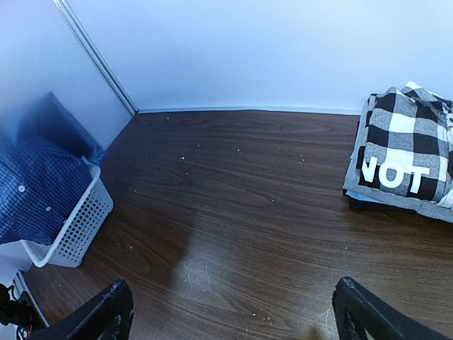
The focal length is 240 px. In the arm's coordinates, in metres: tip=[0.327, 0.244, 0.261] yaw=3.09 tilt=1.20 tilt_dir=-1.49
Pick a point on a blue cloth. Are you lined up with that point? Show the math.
Blue cloth: at (44, 173)
Spot straight below the gripper: (296, 330)
Gap right in the picture ≈ -0.382 m
Gap up in the picture ≈ 0.222 m
Picture right, in the arm's axes = (cos(yaw), sin(yaw)) = (cos(3.09), sin(3.09)) = (-0.999, 0.052)
Picture up, in the arm's axes = (-sin(yaw), cos(yaw)) = (-0.052, -0.999)
Move = gap right × picture right + gap up × picture up = -0.382 × (-0.999, 0.052) + 0.222 × (-0.052, -0.999) = (0.370, -0.242) m
Goal = tip + move = (0.327, 0.244) + (0.370, -0.242) = (0.697, 0.002) m
Distance to move = √(0.370² + (-0.242)²) = 0.442 m
Lined up (within 0.02 m)? 0.442 ≥ 0.02, so no
